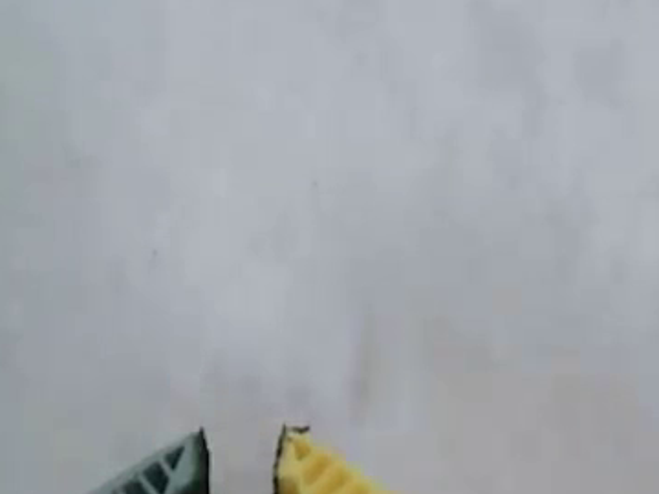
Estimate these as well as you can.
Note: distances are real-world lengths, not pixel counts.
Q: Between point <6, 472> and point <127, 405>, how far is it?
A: 36 millimeters
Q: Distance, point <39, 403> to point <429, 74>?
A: 121 millimeters
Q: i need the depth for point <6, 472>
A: 192 millimeters
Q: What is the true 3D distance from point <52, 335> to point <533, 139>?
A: 121 millimeters
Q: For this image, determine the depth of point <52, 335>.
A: 198 millimeters
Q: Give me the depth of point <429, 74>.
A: 197 millimeters
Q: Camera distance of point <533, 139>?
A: 187 millimeters
